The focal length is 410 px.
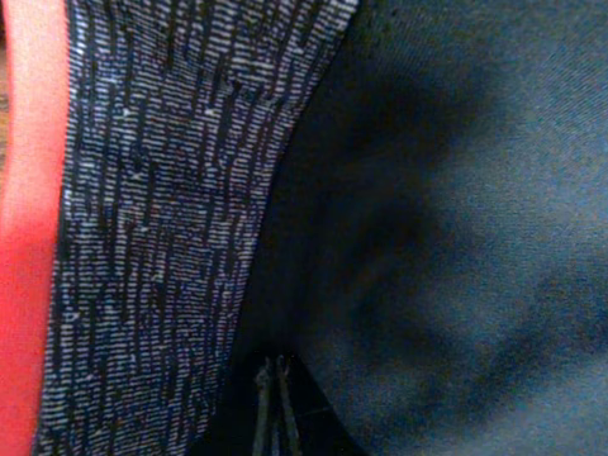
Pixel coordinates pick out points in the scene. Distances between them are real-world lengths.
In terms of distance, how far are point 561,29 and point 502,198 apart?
4.5cm

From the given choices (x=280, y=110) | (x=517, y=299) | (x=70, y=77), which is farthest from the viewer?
(x=517, y=299)

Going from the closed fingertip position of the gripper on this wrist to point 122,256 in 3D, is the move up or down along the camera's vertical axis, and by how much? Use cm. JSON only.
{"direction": "up", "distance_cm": 2.8}

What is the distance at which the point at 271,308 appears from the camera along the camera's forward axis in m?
0.101

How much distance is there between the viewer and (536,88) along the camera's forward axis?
11.1cm

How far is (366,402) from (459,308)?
35mm

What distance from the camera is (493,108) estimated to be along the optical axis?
0.109 meters

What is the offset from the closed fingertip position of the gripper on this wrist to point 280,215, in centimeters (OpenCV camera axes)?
(0.2, -3.7, 0.5)

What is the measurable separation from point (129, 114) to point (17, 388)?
0.060m

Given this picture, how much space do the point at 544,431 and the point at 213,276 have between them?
4.19 inches

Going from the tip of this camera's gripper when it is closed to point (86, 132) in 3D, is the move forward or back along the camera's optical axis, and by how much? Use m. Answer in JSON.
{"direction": "back", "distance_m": 0.018}

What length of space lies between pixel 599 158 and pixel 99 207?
12.9 cm

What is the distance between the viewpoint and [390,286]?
0.357 ft

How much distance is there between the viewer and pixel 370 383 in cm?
11.0

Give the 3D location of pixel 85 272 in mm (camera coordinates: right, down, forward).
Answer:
(-44, 9, 80)

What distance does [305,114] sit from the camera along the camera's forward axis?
99 mm

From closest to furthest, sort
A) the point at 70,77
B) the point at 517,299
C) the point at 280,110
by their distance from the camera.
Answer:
the point at 70,77 → the point at 280,110 → the point at 517,299

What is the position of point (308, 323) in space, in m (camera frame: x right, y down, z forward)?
(0.001, 0.024, 0.104)

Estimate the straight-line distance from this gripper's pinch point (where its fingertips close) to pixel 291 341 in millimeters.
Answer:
11

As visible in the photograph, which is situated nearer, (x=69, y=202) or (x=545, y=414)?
(x=69, y=202)

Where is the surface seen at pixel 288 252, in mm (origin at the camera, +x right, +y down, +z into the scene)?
(-4, 6, 101)

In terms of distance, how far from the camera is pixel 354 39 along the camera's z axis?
9.8 cm

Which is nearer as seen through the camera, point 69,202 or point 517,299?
point 69,202

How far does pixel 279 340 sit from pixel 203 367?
20 mm

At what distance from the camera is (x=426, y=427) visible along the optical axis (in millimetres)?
114

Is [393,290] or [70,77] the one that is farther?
[393,290]

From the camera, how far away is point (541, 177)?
0.115 meters
